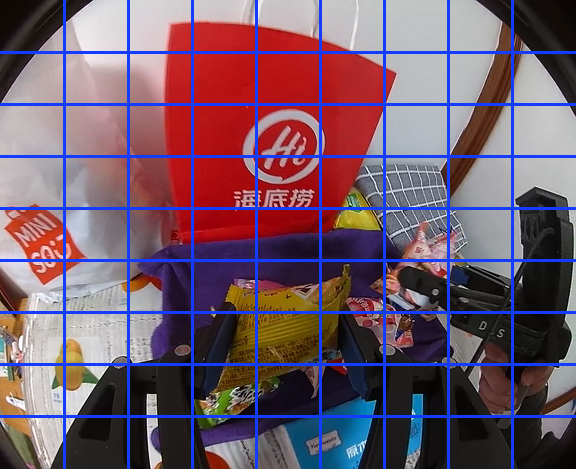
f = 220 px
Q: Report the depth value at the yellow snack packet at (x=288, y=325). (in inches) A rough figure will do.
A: 4 inches.
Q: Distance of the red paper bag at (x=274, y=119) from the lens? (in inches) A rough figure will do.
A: 7 inches.
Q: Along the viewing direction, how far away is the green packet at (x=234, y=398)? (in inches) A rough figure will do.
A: 6 inches.
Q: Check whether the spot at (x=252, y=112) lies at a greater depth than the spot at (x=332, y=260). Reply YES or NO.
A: NO.
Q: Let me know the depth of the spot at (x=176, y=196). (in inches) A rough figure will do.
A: 8 inches.
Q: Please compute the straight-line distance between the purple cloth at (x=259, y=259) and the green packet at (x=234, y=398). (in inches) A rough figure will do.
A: 7 inches.
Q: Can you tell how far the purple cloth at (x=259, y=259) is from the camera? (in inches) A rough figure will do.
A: 11 inches.
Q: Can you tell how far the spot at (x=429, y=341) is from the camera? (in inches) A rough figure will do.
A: 9 inches.
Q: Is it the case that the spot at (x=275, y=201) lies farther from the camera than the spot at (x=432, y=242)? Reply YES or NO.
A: YES.
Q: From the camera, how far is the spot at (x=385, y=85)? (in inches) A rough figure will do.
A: 7 inches.
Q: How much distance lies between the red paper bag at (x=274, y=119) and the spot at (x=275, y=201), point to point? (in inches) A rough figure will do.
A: 4 inches.
